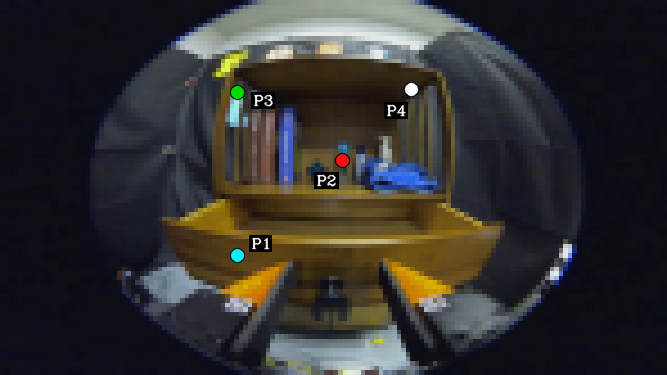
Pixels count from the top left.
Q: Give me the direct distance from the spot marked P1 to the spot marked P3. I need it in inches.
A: 48.3
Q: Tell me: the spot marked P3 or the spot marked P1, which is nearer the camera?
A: spot marked P1
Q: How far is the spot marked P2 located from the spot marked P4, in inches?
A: 15.2
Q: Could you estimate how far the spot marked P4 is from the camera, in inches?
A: 16.9
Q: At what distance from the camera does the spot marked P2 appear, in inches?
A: 22.8
